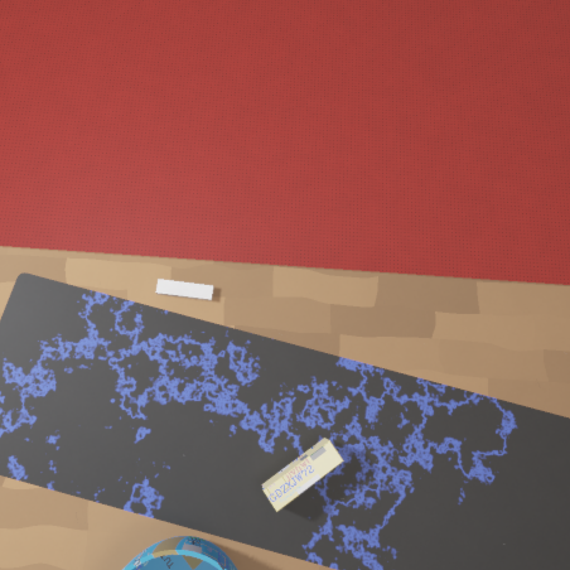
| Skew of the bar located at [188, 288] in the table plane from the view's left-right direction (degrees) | 6 |
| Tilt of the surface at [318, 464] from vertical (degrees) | 90 |
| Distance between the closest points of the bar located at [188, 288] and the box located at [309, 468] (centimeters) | 19.0 |
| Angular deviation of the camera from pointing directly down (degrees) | 13 |
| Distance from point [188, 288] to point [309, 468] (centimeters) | 22.5 |
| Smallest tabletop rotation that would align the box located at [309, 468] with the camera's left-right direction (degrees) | 35 |
